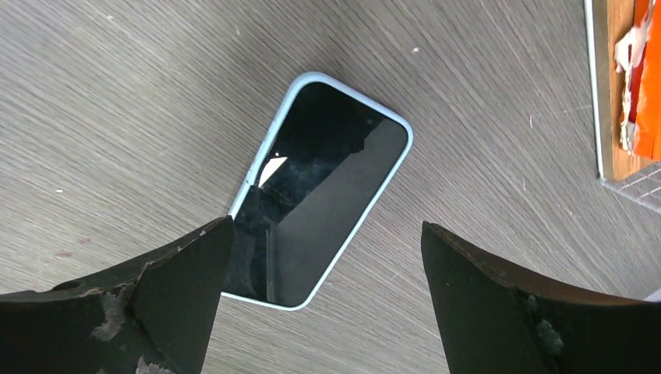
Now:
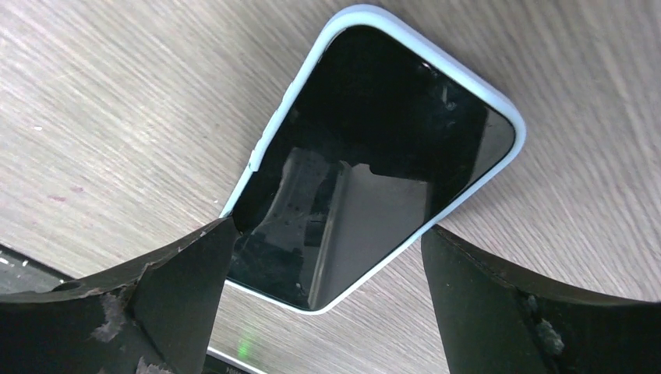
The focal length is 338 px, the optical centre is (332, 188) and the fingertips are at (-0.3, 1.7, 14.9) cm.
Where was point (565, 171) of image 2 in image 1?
[434, 151]
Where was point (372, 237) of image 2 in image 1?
[326, 224]
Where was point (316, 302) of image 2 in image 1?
[294, 299]
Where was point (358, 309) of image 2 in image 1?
[329, 303]
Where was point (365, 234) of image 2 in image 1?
[321, 223]
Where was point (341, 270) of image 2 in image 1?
[308, 264]
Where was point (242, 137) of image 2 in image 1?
[224, 168]
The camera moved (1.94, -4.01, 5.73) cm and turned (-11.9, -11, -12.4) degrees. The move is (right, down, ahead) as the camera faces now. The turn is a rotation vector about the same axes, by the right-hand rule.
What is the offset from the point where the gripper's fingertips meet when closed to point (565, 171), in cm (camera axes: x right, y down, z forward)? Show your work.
Match in image 1: (434, 151)
Lens distortion: small
With the camera's turn undone = (434, 151) rotated by (11.9, 11, 12.4) degrees = (531, 105)
Disparity in y = 105 - 171 = -66 px
Pixels from centre = 105 - 188 = -83 px
Depth = (focal length · move down - pixels from centre · move ahead) / disparity = (338 · (-4.01) - (-83) · 5.73) / (-66) = (-1355.38 - (-475.59)) / (-66) = -879.79 / (-66) = 13.3 cm
Right of the camera ≈ 9.3 cm
Down from the camera ≈ -0.7 cm
Offset = (right, down, depth) - fingertips = (9.3, -0.7, 13.3) - (-0.3, 1.7, 14.9) = (9.6, -2.4, -1.6) cm
Between the fingers? no
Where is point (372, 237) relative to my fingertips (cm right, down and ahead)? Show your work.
Match in image 1: (326, 224)
Lens distortion: small
With the camera's turn undone = (326, 224) rotated by (11.9, 11, 12.4) degrees = (391, 159)
Disparity in y = 159 - 237 = -78 px
Pixels from centre = 159 - 188 = -29 px
Depth = (focal length · move down - pixels from centre · move ahead) / disparity = (338 · (-4.01) - (-29) · 5.73) / (-78) = (-1355.38 - (-166.17)) / (-78) = -1189.21 / (-78) = 15.2 cm
Right of the camera = (x - centre x) · depth / focal length = (372 - 332) · 15.2 / 338 = 1.8 cm
Down from the camera = (y - centre y) · depth / focal length = (237 - 188) · 15.2 / 338 = 2.2 cm
Offset = (right, down, depth) - fingertips = (1.8, 2.2, 15.2) - (-0.3, 1.7, 14.9) = (2.1, 0.5, 0.3) cm
Between the fingers? maybe
